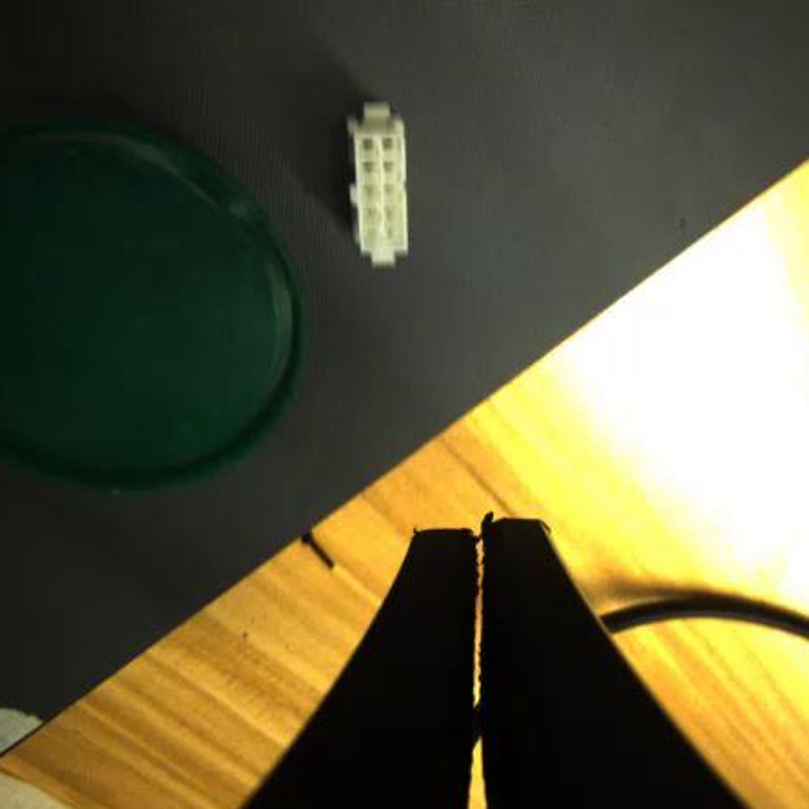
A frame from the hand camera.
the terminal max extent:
3.1 centimetres
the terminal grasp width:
1.0 centimetres
